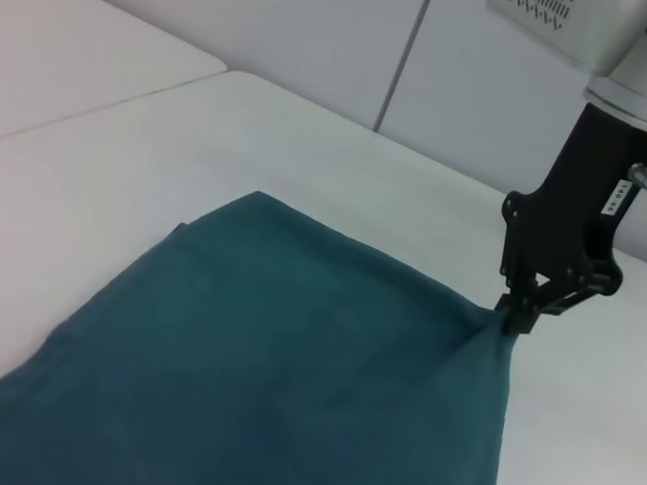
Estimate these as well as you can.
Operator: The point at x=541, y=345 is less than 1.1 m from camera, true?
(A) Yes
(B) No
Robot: (A) Yes
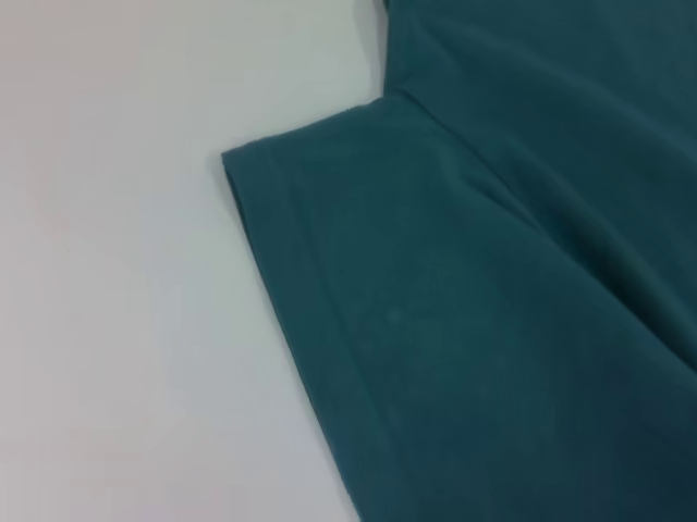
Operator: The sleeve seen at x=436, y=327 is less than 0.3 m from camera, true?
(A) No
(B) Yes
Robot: (B) Yes
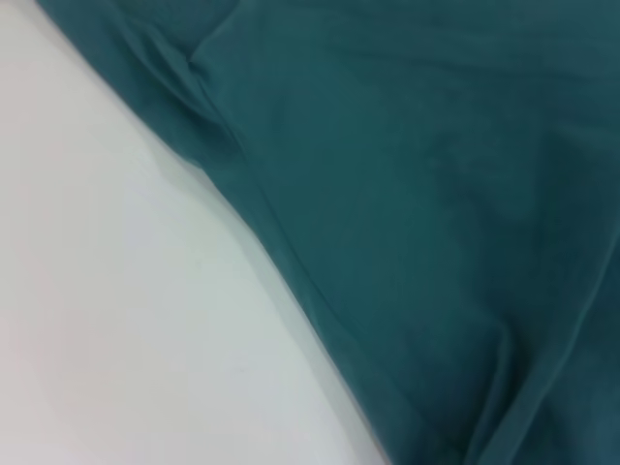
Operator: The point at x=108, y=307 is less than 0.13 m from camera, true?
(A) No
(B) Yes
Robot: (A) No
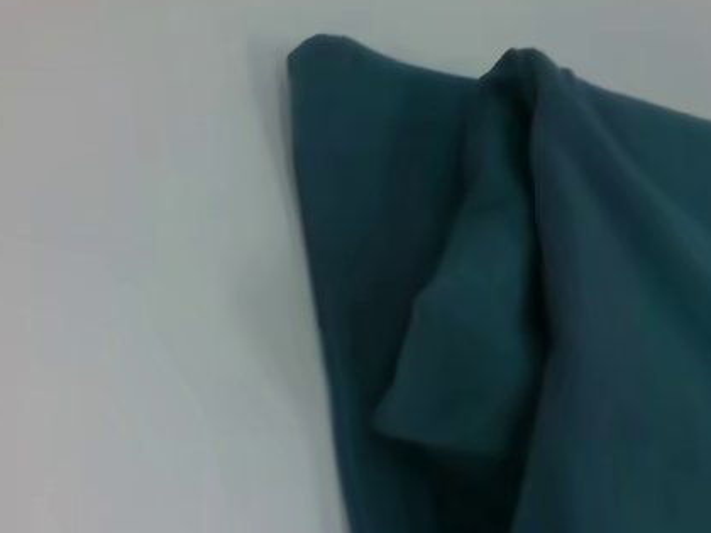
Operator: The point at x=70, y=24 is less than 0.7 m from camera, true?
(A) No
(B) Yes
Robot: (B) Yes
